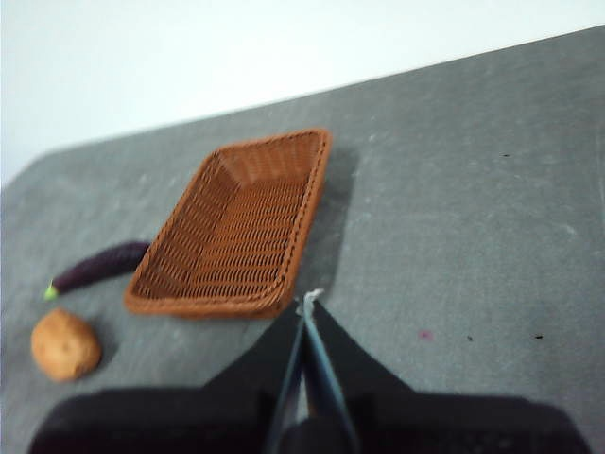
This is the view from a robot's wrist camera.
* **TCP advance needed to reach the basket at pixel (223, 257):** 35.2 cm.
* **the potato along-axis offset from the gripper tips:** 25.0 cm.
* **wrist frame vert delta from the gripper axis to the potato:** Down: 20.6 cm.
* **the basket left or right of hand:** Left.
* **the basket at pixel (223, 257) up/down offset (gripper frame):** Down: 15.1 cm.
